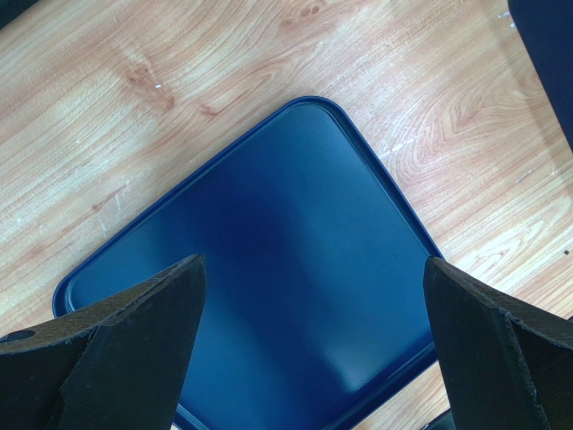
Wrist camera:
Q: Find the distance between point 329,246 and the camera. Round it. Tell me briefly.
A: 0.23m.
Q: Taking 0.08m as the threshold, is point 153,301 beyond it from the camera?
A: yes
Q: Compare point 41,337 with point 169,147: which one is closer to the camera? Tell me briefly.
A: The nearer one is point 41,337.
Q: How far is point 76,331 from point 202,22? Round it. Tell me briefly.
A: They're about 0.16m apart.
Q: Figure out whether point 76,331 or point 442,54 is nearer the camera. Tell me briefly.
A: I'd say point 76,331.
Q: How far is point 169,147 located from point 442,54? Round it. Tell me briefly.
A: Estimated: 0.16m.
